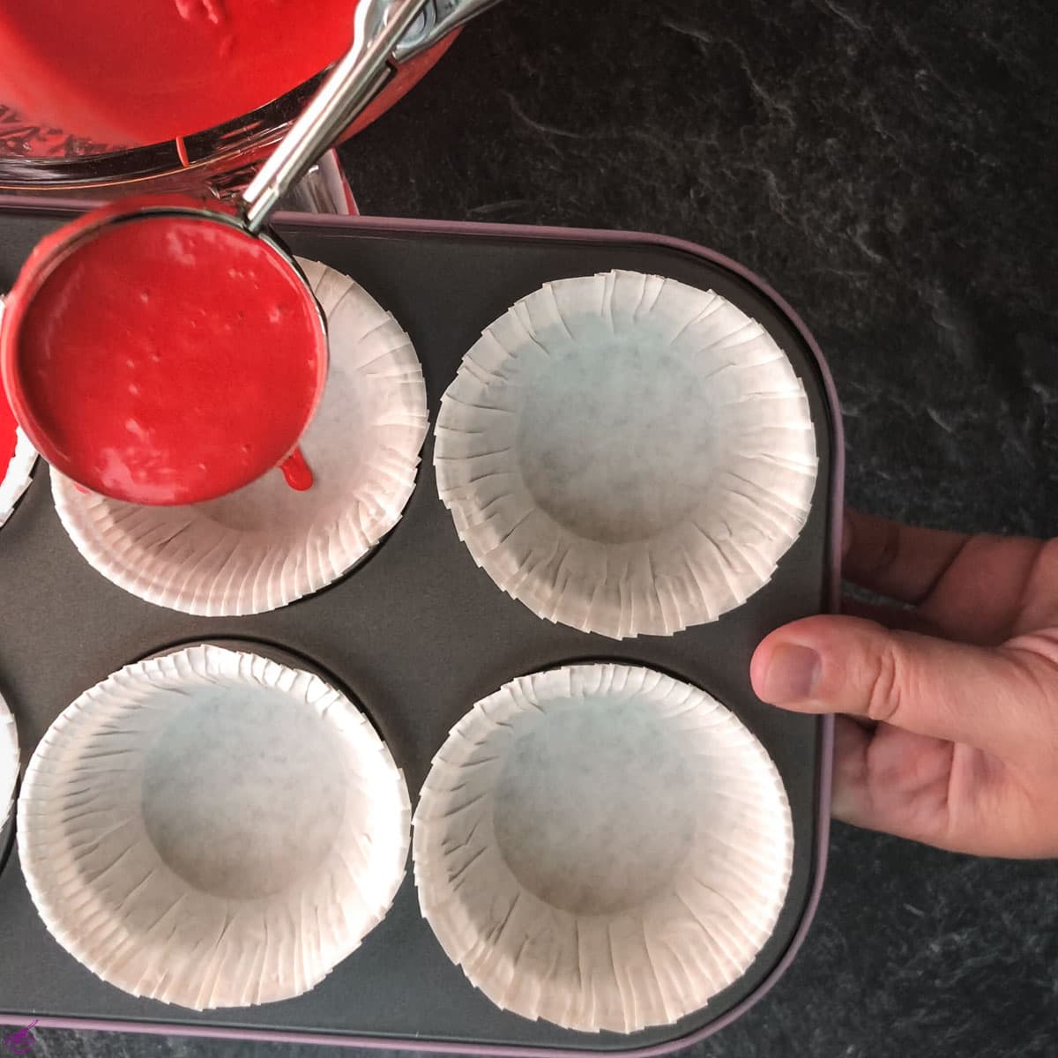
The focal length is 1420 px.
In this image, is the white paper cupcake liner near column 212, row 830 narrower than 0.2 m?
yep
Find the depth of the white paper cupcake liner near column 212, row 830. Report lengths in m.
0.284
